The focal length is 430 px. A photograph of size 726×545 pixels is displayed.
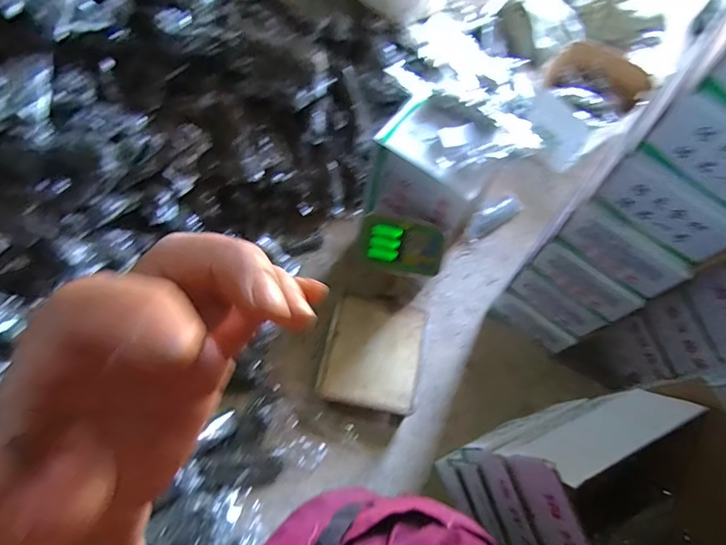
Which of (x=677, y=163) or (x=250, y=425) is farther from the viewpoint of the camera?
(x=250, y=425)

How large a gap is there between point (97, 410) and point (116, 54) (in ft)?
4.191

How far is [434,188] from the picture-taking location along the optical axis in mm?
1111

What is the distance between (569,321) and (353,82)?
1.019 meters

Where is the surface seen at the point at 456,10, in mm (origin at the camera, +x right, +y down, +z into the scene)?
(481, -1331, 2157)

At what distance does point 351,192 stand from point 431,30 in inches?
30.21

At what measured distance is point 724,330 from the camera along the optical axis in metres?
0.959

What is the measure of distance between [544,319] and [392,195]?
61.2 centimetres

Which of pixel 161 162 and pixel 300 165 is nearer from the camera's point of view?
pixel 161 162

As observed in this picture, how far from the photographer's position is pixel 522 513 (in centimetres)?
70.0

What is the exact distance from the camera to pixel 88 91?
1048 millimetres

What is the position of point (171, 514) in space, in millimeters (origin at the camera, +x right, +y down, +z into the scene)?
(-467, 597, 1109)

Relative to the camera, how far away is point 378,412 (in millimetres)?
1297

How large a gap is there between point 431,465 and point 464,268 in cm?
68.3

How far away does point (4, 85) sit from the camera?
3.075 feet

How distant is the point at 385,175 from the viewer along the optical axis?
1.190 meters

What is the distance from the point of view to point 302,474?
1.253 metres

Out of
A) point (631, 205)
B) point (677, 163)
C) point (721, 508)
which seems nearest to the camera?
point (721, 508)

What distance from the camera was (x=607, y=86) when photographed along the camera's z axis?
177.6 cm

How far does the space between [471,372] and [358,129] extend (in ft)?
2.897

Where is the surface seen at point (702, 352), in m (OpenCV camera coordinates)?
(0.860, 0.202, 1.020)

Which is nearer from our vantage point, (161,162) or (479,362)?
(161,162)

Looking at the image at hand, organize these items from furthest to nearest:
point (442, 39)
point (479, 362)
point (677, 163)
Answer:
point (442, 39)
point (479, 362)
point (677, 163)
